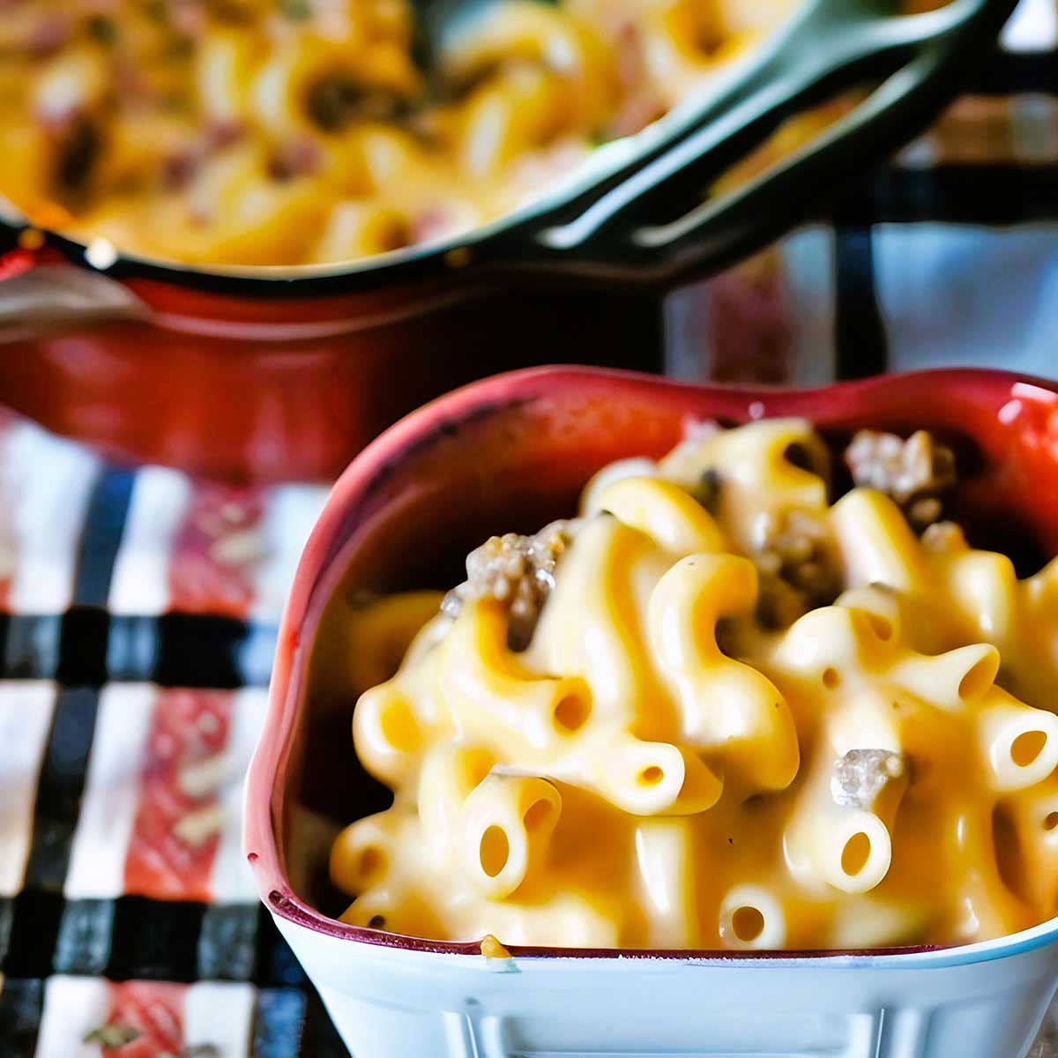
What's the distance to the browned meat piece located at column 514, row 577 from the camera position in metres? Number only.
Answer:
0.268
